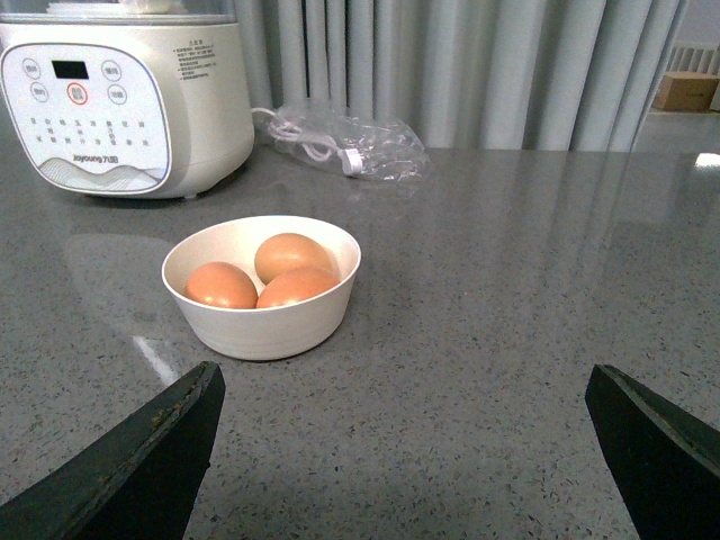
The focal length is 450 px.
> Forward gap along the gripper's pointing direction between gripper tips and the bowl at pixel (261, 333)? Roughly is fine. Tell me briefly.
About 11 centimetres along the axis.
> what's the side-to-side gap from the fingers to the bowl at pixel (261, 333)
Roughly is fine. Answer in a sentence.
I'd say 6 centimetres to the left.
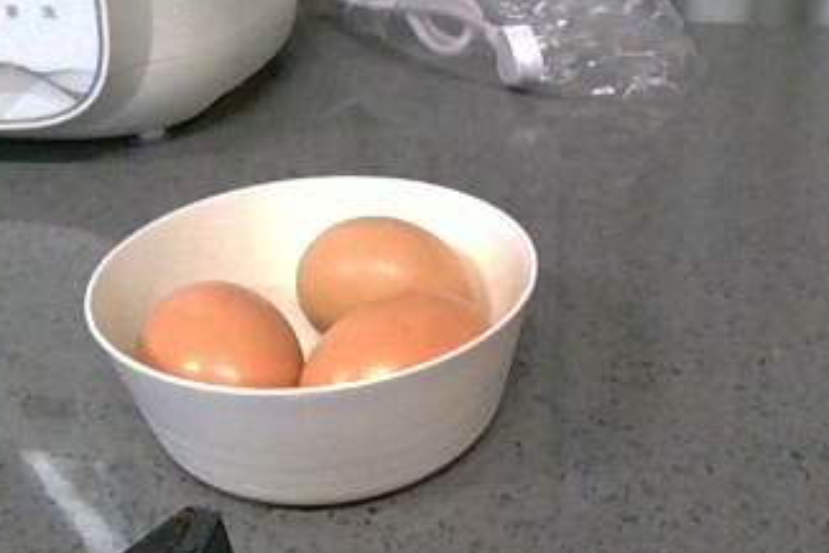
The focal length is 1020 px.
> Forward gap along the gripper's pointing direction between gripper tips and the white bowl at pixel (315, 426)? Roughly is fine. Tell me briefly.
About 11 centimetres along the axis.
> what's the side-to-side gap from the fingers to the white bowl at pixel (315, 426)
Roughly is fine. Answer in a sentence.
I'd say 6 centimetres to the left.
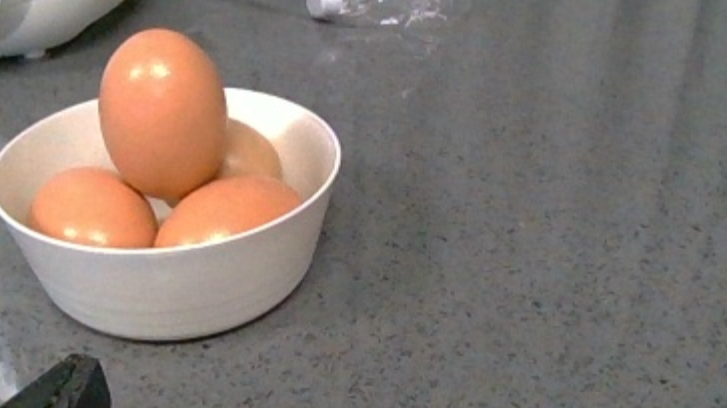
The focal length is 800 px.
> Forward gap along the gripper's pointing direction between gripper tips and the round white bowl at pixel (171, 293)? Roughly is fine. Tell me briefly.
About 12 centimetres along the axis.
> what's the side-to-side gap from the fingers to the round white bowl at pixel (171, 293)
Roughly is fine. Answer in a sentence.
I'd say 6 centimetres to the left.
